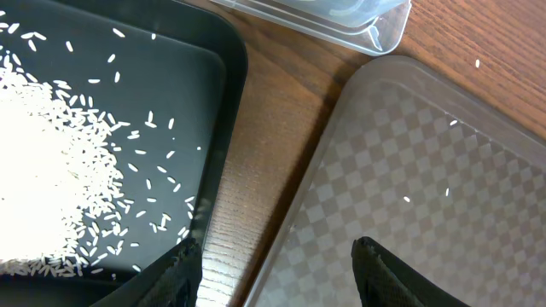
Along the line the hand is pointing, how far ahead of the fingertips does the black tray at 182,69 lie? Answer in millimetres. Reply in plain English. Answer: Counting only the direction the gripper points, the black tray at 182,69 is ahead of the jaw tips by 114 mm.
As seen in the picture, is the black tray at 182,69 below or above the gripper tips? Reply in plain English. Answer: In the picture, the black tray at 182,69 is above the gripper tips.
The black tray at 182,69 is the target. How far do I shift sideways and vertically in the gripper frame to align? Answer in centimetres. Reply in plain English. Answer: The sideways and vertical offset from the gripper's axis to the black tray at 182,69 is 5.9 cm to the left and 4.2 cm up.
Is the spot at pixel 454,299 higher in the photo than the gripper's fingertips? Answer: No.
